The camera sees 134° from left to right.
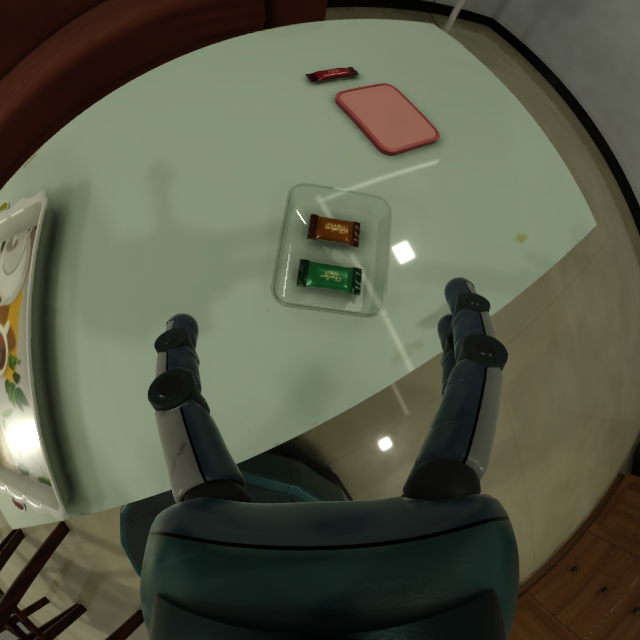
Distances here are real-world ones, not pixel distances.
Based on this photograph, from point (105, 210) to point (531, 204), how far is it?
1.627 ft

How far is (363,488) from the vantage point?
2.023 feet

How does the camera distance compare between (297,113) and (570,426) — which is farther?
(570,426)

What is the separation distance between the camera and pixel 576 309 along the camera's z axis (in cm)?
73.9

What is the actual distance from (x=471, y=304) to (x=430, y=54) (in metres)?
0.48

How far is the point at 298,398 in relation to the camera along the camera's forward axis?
0.692 ft

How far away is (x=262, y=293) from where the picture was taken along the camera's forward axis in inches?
8.46

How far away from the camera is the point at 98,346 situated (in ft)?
0.64

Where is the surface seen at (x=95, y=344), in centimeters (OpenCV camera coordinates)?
(-21.1, 2.3, 19.6)

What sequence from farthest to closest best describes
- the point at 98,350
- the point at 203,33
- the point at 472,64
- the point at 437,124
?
the point at 203,33 > the point at 472,64 > the point at 437,124 > the point at 98,350

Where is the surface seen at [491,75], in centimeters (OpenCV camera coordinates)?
(31.1, -44.4, 28.2)

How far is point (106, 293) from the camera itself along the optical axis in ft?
0.66

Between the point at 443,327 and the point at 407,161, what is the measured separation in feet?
0.69

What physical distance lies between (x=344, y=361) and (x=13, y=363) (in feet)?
1.28

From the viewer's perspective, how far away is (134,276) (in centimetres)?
20.5

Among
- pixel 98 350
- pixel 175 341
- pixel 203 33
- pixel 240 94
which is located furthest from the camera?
pixel 203 33

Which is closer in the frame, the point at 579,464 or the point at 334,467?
the point at 334,467

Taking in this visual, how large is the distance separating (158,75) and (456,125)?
1.343 ft

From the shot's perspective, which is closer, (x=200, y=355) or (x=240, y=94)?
(x=200, y=355)

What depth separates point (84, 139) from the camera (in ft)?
0.68

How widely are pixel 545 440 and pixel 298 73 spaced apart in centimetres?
120.4

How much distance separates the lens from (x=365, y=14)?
2.610 ft

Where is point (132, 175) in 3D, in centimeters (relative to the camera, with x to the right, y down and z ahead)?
(-19.6, -15.1, 21.1)
